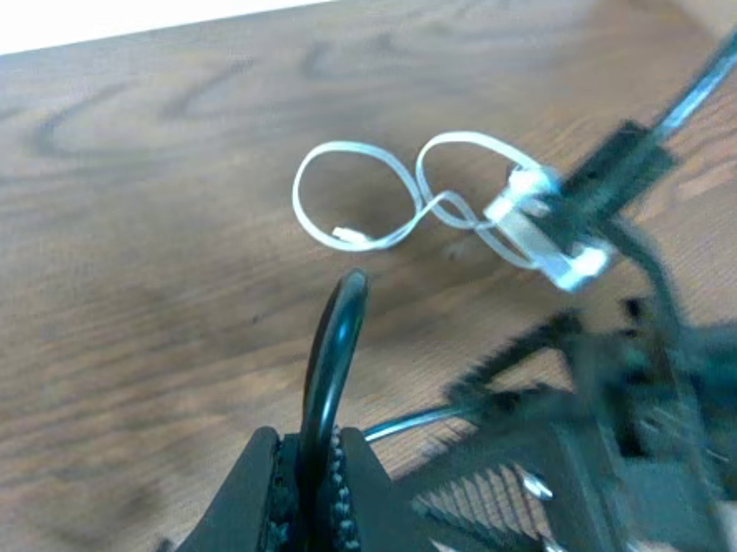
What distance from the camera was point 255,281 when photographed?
0.382 meters

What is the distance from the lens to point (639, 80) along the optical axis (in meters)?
0.650

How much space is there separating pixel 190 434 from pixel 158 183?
7.47 inches

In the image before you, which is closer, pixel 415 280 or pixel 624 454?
pixel 624 454

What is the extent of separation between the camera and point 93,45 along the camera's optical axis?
43.6 cm

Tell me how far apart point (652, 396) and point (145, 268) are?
0.310m

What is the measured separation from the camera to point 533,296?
0.450m

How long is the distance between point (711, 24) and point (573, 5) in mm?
185

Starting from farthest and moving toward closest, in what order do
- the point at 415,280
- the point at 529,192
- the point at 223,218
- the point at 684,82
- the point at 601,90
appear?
the point at 684,82
the point at 601,90
the point at 415,280
the point at 223,218
the point at 529,192

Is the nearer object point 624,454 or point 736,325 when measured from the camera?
point 624,454

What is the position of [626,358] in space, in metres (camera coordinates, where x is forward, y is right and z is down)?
(0.179, 0.080, 0.026)

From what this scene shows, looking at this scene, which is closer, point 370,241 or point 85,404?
point 85,404

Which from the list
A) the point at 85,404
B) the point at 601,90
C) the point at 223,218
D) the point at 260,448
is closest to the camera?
the point at 260,448

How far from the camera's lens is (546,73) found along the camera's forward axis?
1.980 ft

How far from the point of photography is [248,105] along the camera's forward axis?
457 mm

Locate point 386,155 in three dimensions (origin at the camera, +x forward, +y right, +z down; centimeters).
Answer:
(47.6, 1.5, -10.5)

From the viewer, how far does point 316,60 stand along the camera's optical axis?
509 millimetres

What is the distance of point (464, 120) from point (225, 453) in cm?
37.6

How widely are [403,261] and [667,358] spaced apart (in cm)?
26.5

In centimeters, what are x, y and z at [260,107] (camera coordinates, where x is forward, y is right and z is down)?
(45.9, -9.5, -14.6)

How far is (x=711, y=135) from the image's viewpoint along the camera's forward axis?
0.630m

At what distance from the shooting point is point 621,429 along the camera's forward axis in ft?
0.515

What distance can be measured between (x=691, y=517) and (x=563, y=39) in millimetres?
616
